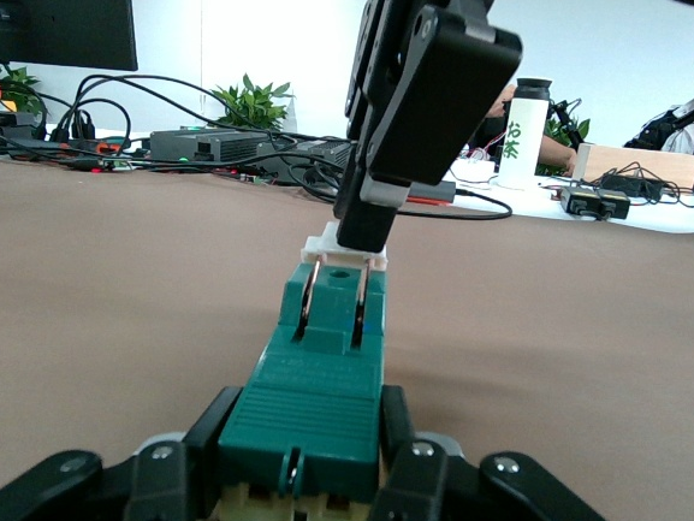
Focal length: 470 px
Guess how far the spot at pixel x=466, y=392 is from the lens. In millimeters, please.
209 millimetres from the camera.
Measure how far the spot at pixel x=466, y=392 and the spot at pixel x=368, y=434 are from each other. In millimeters, please.
Somewhere around 96 millimetres.
Looking from the camera, how much further away is the spot at pixel x=601, y=209 than the spot at pixel x=182, y=241 (millimeters)?
by 324 millimetres
So how far away from us is the spot at pixel x=368, y=434 in this picture (millimeters)?
It's about 126 millimetres away.
For the log: distance between the spot at pixel x=588, y=398 and the spot at pixel x=676, y=203 (millimeters)?
The distance is about 931 millimetres.
What's the z-distance of the spot at pixel x=278, y=138 from the camera (millimeters)?
Roughly 795 millimetres from the viewpoint.
